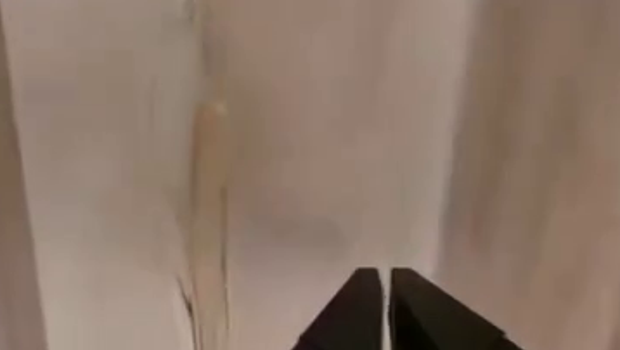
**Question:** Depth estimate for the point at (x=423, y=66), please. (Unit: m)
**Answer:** 0.102 m

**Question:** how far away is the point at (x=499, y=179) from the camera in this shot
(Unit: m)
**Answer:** 0.107 m

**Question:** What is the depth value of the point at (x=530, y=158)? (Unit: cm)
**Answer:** 10.5 cm

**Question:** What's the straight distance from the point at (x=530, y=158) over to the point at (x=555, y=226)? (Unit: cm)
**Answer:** 1.5 cm

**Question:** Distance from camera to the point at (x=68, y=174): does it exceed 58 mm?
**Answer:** yes

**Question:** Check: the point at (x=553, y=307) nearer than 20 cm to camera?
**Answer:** yes

